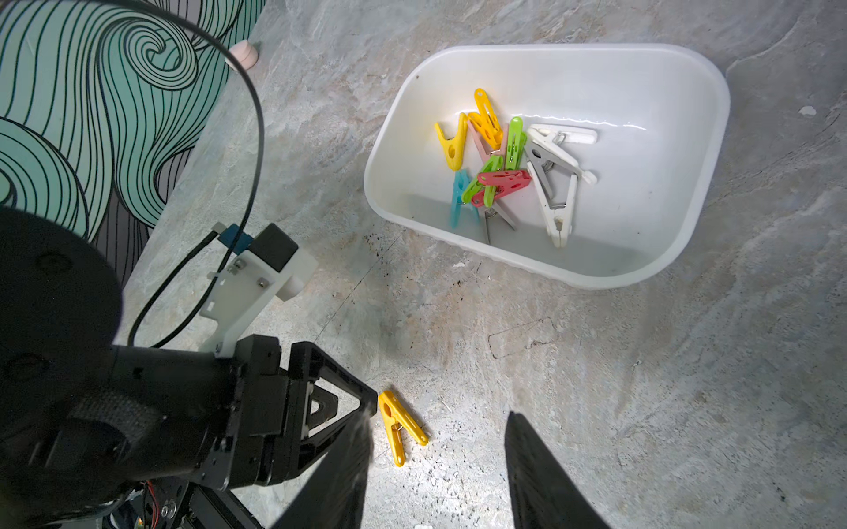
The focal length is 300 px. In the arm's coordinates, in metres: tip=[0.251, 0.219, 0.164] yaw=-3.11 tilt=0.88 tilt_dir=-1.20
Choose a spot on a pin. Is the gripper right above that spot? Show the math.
Pin: at (400, 421)
Going straight down, the gripper lands at: (508, 399)
Error right in the image ≈ -0.091 m
Error up in the image ≈ -0.018 m
Image right, in the arm's axes = (cos(yaw), sin(yaw)) = (cos(-3.11), sin(-3.11)) = (-1.000, -0.032)
Image up, in the arm's axes = (-sin(yaw), cos(yaw)) = (0.032, -1.000)
Move = error right × image right + error up × image up = -0.091 × (-1.000, -0.032) + (-0.018) × (0.032, -1.000) = (0.090, 0.021) m
Goal = tip + move = (0.251, 0.219) + (0.090, 0.021) = (0.341, 0.240) m
Distance to move = √(0.090² + 0.021²) = 0.092 m
Lined up (within 0.02 m)? 0.092 ≥ 0.02, so no
